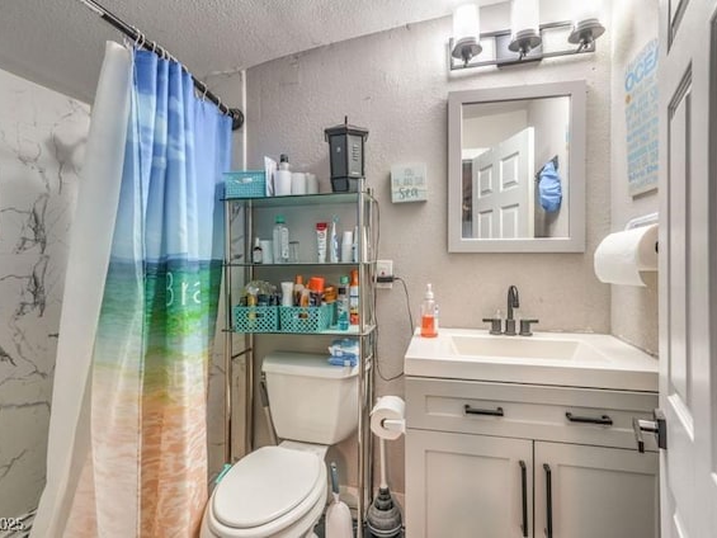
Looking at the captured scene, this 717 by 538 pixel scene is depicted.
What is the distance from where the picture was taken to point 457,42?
144 cm

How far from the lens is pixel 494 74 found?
1521mm

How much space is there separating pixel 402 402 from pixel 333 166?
1.03 m

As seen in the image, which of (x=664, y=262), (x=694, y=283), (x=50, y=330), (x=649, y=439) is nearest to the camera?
(x=694, y=283)

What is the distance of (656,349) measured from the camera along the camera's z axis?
3.64ft

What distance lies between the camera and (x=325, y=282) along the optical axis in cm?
168

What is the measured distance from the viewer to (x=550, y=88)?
1.44 m

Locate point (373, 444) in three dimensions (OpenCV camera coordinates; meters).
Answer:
(0.07, 0.82, 1.64)

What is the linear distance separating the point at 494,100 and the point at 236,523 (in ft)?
5.95

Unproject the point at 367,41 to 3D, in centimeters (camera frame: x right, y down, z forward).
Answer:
(4, -107, 165)

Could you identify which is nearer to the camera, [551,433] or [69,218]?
[551,433]

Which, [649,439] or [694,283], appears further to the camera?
[649,439]

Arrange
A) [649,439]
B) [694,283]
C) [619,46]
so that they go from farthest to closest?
[619,46]
[649,439]
[694,283]

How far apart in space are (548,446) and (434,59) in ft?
5.19

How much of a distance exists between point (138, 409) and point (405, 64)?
67.7 inches

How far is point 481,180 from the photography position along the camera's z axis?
1.52m

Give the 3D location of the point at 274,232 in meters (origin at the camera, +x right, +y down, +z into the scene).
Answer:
(-0.40, -0.17, 1.66)

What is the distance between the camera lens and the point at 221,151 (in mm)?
1609

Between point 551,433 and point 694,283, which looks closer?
point 694,283

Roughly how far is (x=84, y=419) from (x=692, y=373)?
151cm

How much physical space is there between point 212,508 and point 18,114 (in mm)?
1745

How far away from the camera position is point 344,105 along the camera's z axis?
66.3 inches

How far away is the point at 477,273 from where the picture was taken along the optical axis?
5.07 feet
